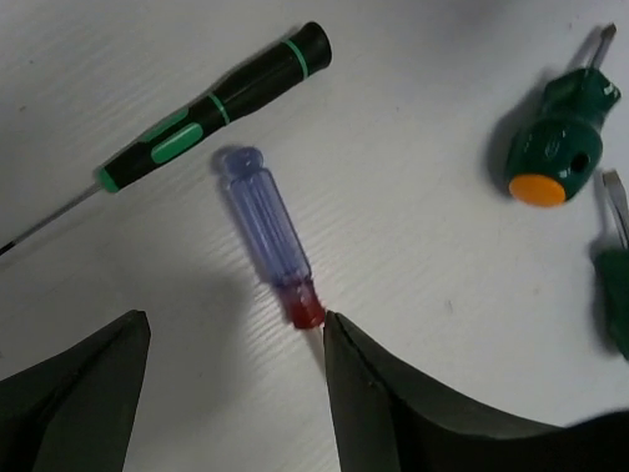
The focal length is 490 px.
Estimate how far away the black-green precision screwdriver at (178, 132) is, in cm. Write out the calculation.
Physical span ≈ 12.8 cm
Edges: (32, 225), (327, 38)
Span in pixels = √((327 − 32)² + (225 − 38)²) = 349 px
Distance = focal length × physical span / span in pixels = 490 × 12.8 / 349 = 18.0 cm
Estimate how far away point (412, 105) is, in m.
0.209
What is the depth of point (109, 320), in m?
0.184
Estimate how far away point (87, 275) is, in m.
0.181
